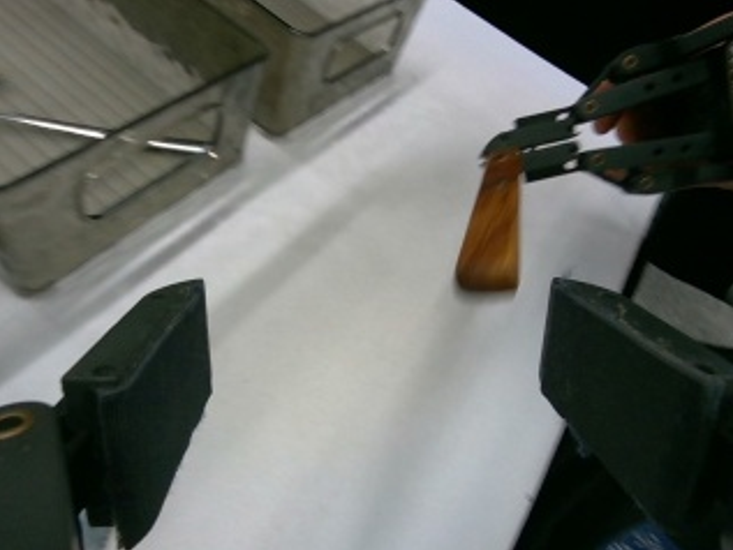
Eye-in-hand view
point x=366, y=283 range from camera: 11.4in
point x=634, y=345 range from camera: 3.0in
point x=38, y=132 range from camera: 10.5in
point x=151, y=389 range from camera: 2.9in
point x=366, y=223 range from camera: 12.4in
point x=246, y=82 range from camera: 9.7in
